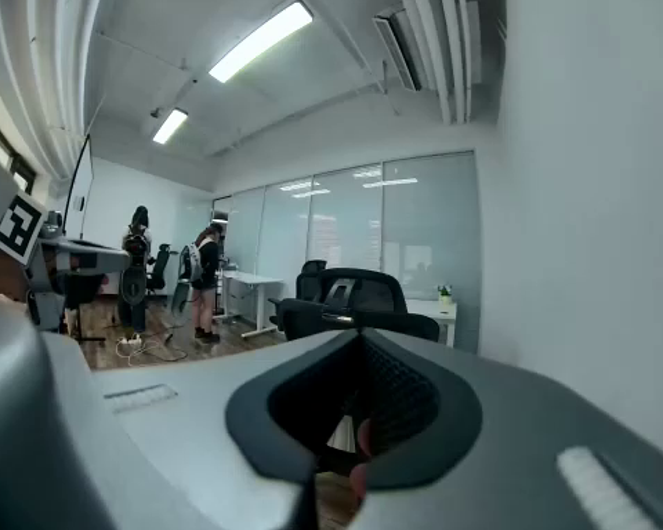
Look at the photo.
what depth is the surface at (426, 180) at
1932 mm.
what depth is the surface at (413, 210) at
2024 mm.
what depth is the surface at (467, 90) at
1196 mm.
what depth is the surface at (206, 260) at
2375 mm.
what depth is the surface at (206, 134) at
3339 mm.
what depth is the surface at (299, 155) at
2948 mm.
